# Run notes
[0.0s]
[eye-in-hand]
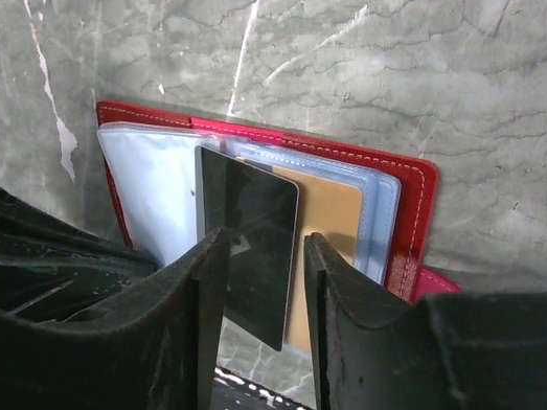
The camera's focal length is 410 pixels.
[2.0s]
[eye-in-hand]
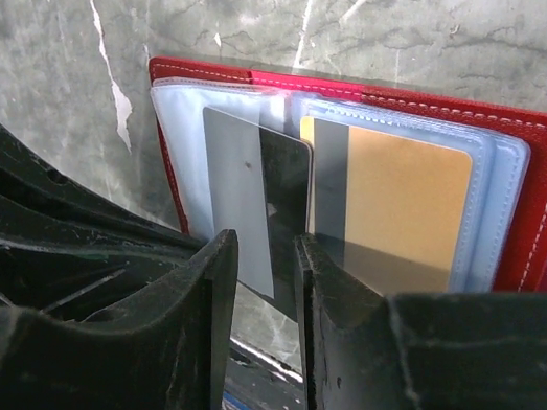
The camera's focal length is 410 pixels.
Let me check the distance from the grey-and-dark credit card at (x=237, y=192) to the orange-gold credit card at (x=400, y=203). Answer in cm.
7.0
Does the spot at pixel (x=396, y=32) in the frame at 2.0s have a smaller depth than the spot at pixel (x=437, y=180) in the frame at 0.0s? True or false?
True.
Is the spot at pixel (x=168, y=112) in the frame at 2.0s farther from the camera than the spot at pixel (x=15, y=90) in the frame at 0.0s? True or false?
False.
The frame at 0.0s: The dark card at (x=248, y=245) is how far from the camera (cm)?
17.8
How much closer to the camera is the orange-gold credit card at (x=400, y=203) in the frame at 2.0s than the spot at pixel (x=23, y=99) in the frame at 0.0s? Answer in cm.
12.0
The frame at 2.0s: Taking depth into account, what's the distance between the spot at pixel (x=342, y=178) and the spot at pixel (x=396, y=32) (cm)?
4.5
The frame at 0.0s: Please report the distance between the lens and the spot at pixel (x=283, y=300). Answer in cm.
18.1
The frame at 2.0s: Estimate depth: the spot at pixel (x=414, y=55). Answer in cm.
11.0
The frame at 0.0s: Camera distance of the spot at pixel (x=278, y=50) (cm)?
14.6
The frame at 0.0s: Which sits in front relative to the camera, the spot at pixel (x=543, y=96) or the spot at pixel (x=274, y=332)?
spot at pixel (x=543, y=96)
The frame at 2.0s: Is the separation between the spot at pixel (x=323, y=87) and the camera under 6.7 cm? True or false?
False.
